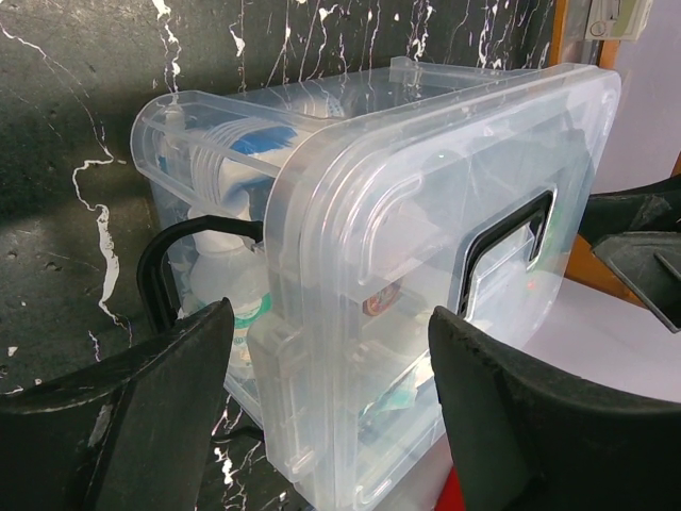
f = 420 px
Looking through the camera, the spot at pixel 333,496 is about 15.4 cm away.
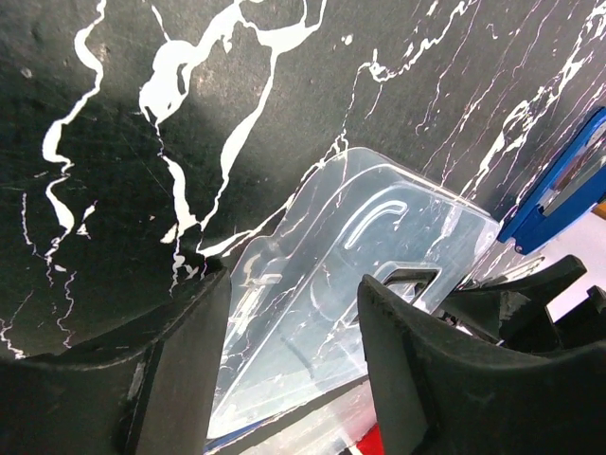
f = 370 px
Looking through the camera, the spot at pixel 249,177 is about 12.5 cm away.
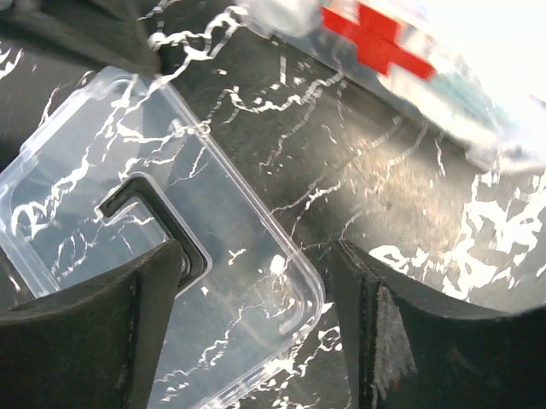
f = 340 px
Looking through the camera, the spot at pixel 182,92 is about 23.2 cm away.
